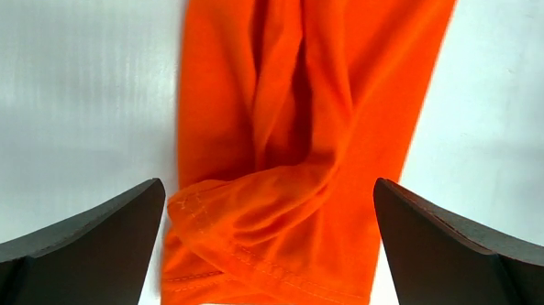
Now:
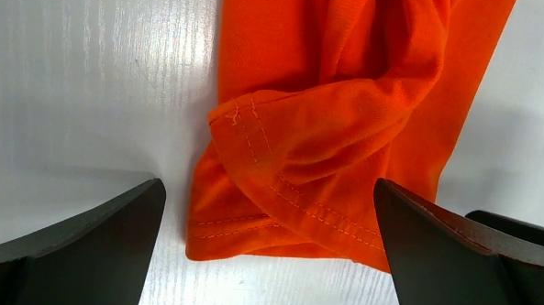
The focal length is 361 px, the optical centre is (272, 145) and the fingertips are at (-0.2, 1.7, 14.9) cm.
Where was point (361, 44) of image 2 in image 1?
[286, 136]
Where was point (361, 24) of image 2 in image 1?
[281, 123]
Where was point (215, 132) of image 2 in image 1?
[170, 214]
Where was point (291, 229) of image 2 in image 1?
[244, 282]
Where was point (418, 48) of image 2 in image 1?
[320, 142]
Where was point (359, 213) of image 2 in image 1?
[300, 268]
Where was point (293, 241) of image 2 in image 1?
[248, 292]
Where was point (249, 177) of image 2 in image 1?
[202, 244]
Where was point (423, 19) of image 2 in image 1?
[322, 120]
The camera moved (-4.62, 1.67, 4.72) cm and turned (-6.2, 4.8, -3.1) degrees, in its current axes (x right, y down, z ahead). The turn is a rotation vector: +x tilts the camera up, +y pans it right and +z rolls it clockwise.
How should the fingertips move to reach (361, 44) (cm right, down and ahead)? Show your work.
Same point in image 1: (286, 136)
Lens distortion: small
Without the rotation = (286, 136) rotated by (6.2, -4.8, 3.1) degrees = (257, 97)
Disparity in x = 257 − 361 = -104 px
Pixels from centre = 257 − 272 = -15 px
Depth = (focal length × move right − pixels from centre × move ahead) ÷ disparity = (361 × (-4.62) − (-15) × 4.72) ÷ (-104) = (-1667.82 − (-70.8)) ÷ (-104) = -1597.02 ÷ (-104) = 15.4 cm
Right of the camera = (x − centre x) × depth ÷ focal length = (361 − 272) × 15.4 ÷ 361 = 3.8 cm
Down from the camera = (y − centre y) × depth ÷ focal length = (44 − 145) × 15.4 ÷ 361 = -4.3 cm
From the fingertips = (right, down, depth) − fingertips = (3.8, -4.3, 15.4) − (-0.2, 1.7, 14.9) = (4.0, -6.0, 0.5) cm
Between the fingers? no
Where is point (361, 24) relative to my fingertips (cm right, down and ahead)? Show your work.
Same point in image 1: (281, 123)
Lens distortion: small
Without the rotation = (281, 123) rotated by (6.2, -4.8, 3.1) degrees = (253, 83)
Disparity in x = 253 − 361 = -108 px
Pixels from centre = 253 − 272 = -19 px
Depth = (focal length × move right − pixels from centre × move ahead) ÷ disparity = (361 × (-4.62) − (-19) × 4.72) ÷ (-108) = (-1667.82 − (-89.68)) ÷ (-108) = -1578.14 ÷ (-108) = 14.6 cm
Right of the camera = (x − centre x) × depth ÷ focal length = (361 − 272) × 14.6 ÷ 361 = 3.6 cm
Down from the camera = (y − centre y) × depth ÷ focal length = (24 − 145) × 14.6 ÷ 361 = -4.9 cm
From the fingertips = (right, down, depth) − fingertips = (3.6, -4.9, 14.6) − (-0.2, 1.7, 14.9) = (3.8, -6.6, -0.3) cm
Between the fingers? no
